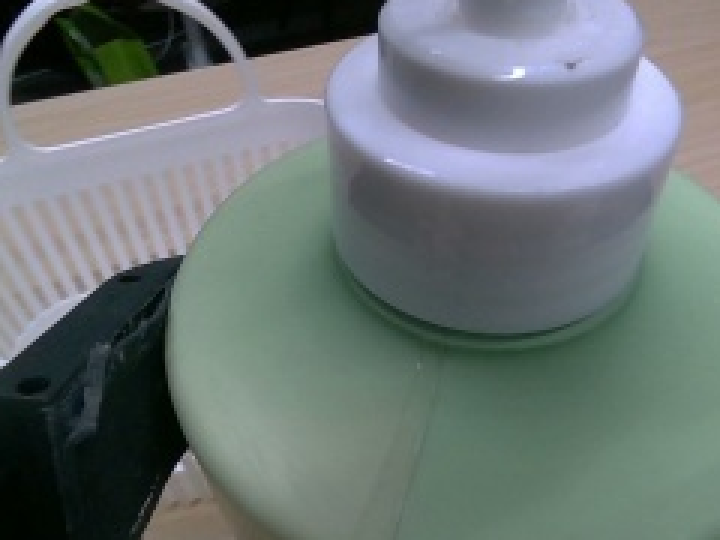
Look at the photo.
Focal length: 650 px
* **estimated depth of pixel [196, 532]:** 10 inches
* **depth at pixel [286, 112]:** 10 inches
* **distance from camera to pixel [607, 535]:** 2 inches
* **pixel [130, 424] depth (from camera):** 3 inches
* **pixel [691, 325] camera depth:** 3 inches
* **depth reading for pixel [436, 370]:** 3 inches
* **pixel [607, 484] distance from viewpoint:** 2 inches
